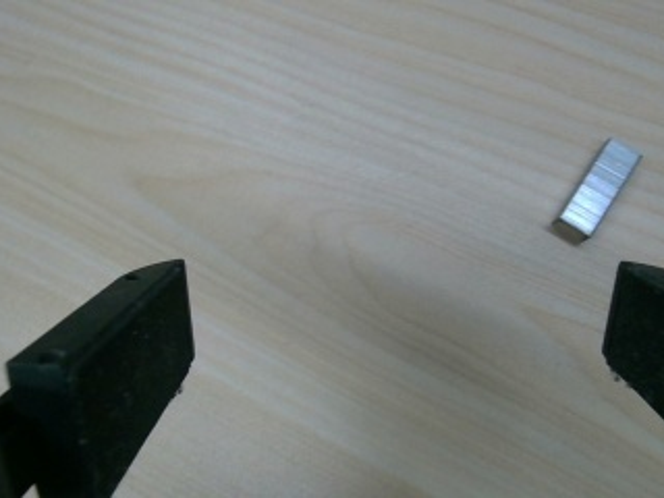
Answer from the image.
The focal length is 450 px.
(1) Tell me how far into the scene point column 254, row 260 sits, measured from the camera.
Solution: Around 17.4 centimetres
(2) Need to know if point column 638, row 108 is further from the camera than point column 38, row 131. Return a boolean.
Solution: False
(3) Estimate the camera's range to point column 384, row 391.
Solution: Around 15.6 centimetres
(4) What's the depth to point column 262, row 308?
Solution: Around 16.9 centimetres
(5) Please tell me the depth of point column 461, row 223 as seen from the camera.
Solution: Around 16.5 centimetres
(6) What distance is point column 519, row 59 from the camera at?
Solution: Around 17.6 centimetres
